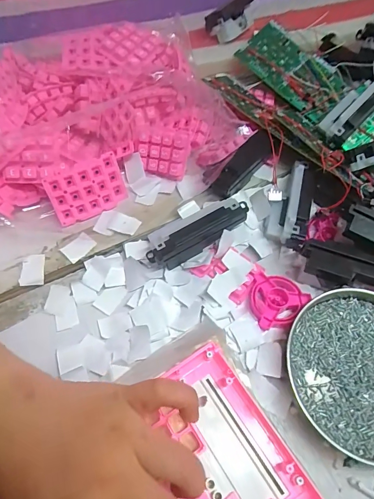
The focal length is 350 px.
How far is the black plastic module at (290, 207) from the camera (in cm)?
36.3
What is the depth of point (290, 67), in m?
0.43
